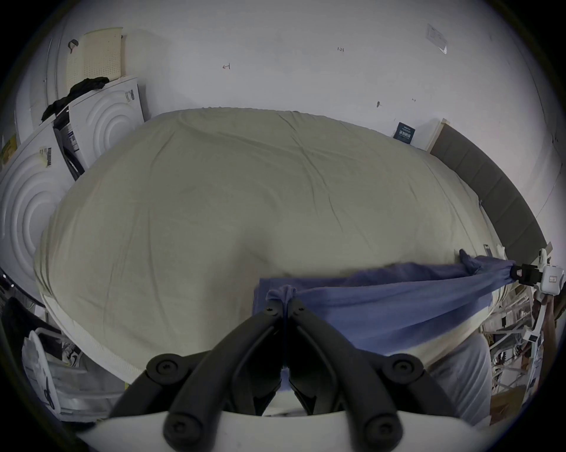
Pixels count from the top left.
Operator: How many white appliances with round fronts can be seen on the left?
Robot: Two
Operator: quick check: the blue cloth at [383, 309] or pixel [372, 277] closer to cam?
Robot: the blue cloth at [383, 309]
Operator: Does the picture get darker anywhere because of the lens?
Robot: Yes, the corners fade to black.
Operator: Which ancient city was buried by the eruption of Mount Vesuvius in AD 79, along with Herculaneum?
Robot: Pompeii
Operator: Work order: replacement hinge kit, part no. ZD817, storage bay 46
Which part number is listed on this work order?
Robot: The part number is ZD817.
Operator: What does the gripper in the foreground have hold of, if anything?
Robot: It is pinching part of a bluish-purple cloth.
